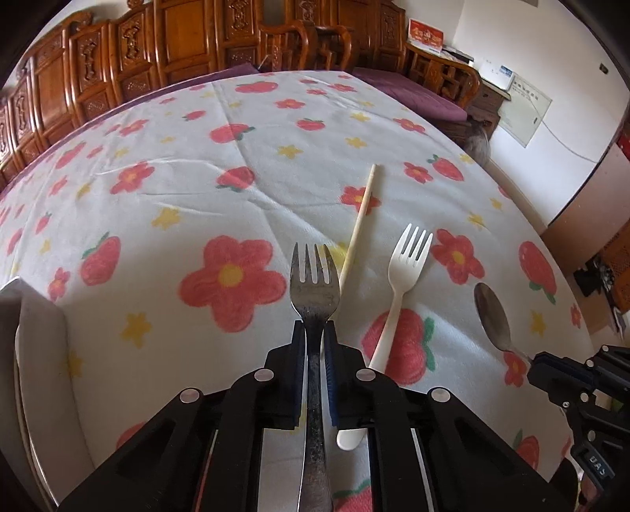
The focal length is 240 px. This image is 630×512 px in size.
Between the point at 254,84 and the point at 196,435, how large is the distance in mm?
497

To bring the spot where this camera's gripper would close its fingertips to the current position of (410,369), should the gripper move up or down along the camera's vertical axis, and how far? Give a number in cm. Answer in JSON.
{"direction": "down", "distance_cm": 2.8}

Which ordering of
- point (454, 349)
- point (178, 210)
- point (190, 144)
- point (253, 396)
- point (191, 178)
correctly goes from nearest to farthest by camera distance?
point (253, 396)
point (454, 349)
point (178, 210)
point (191, 178)
point (190, 144)

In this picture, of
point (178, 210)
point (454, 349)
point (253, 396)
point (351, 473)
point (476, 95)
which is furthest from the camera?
point (476, 95)

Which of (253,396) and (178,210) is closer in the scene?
(253,396)

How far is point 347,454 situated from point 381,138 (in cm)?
31.9

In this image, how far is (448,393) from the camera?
0.06m

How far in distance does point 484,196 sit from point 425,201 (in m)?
0.11

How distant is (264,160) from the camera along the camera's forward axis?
216 mm

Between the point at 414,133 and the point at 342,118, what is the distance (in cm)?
10.9

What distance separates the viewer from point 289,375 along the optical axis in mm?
82

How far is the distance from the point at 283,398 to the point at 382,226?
0.15 meters

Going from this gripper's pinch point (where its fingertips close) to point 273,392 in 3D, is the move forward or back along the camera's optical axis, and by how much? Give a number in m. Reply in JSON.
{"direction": "back", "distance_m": 0.055}

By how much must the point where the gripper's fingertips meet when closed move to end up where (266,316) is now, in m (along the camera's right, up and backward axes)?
(-0.028, 0.006, -0.010)

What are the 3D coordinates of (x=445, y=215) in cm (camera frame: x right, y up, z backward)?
(12.6, 5.1, -20.6)

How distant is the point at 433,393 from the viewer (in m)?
0.06

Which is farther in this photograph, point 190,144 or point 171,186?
point 190,144

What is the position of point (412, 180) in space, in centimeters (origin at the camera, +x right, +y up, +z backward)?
(10.2, 9.1, -22.7)

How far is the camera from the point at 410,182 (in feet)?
0.73

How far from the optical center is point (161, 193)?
0.18 meters

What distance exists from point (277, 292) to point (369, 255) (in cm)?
7.1

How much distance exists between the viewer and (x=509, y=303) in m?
0.16

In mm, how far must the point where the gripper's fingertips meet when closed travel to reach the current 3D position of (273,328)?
25

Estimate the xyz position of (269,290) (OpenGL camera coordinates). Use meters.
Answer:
(-0.028, -0.014, -0.149)

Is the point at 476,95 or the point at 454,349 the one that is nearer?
the point at 454,349

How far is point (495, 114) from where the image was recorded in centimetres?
96.8

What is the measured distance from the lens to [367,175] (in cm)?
22.0
